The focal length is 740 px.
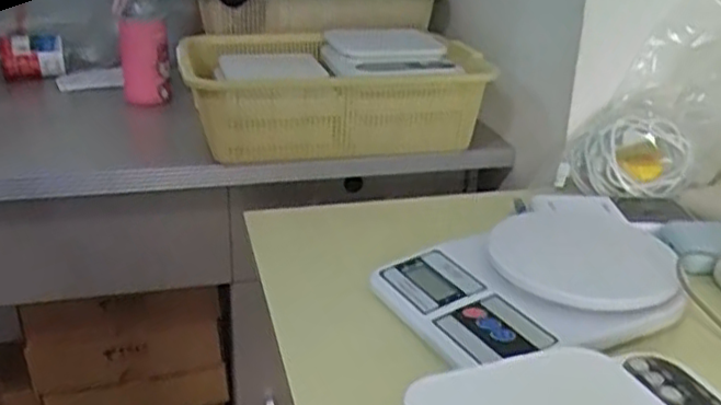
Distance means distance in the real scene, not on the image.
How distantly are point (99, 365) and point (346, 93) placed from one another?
1.731ft

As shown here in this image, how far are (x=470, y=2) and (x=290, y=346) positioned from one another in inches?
21.78

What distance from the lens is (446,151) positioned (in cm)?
90.2

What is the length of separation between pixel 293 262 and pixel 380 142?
0.748 ft

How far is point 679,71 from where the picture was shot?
0.759 metres

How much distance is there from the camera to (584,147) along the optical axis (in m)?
0.758

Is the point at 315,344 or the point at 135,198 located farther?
the point at 135,198

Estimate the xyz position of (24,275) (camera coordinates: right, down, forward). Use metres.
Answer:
(-0.447, 0.097, 0.985)

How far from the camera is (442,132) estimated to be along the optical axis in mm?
883

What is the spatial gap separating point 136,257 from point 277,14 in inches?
15.10

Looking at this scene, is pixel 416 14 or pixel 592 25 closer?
pixel 592 25

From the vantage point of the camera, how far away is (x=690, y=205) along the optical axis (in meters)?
0.718

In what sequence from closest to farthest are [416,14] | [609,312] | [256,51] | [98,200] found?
[609,312] < [98,200] < [256,51] < [416,14]

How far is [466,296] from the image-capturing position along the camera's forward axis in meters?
0.534

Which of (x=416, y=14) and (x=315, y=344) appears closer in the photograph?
(x=315, y=344)

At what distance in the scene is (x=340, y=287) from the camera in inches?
29.81

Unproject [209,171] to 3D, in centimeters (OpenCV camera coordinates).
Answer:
(-17.1, -3.5, 84.0)

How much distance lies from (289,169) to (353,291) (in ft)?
0.618

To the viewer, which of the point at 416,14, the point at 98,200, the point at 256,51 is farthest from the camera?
the point at 416,14

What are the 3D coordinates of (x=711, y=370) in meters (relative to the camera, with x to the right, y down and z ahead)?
(0.233, 0.112, 0.488)

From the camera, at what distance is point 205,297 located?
3.209 ft

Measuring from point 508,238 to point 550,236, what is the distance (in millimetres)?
32

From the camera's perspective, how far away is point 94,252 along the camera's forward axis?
993 mm
